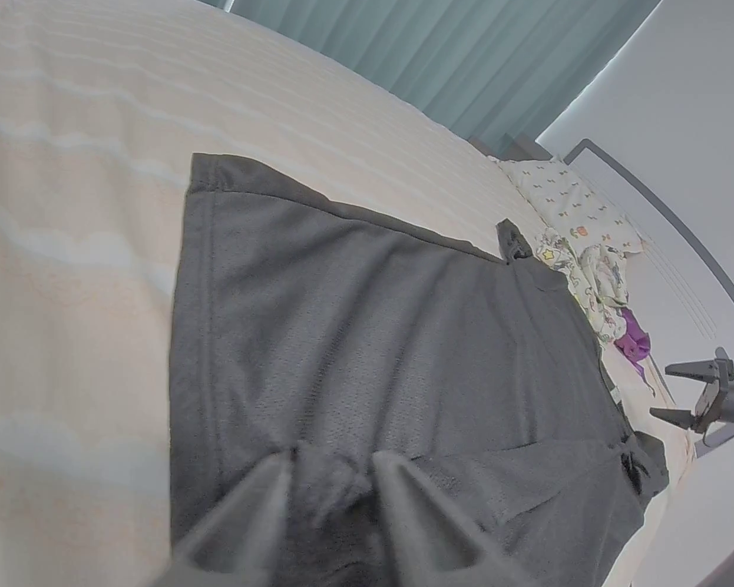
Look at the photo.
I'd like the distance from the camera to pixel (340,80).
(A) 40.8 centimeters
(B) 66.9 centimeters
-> (B) 66.9 centimeters
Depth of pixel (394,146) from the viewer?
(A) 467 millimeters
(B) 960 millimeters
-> (A) 467 millimeters
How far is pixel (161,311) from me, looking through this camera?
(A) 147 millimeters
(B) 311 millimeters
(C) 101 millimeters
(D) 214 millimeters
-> (C) 101 millimeters
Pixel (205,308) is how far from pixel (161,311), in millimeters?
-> 17 millimeters
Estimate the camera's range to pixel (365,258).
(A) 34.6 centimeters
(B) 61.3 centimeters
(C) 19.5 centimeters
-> (C) 19.5 centimeters
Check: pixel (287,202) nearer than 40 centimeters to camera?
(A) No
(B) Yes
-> (B) Yes
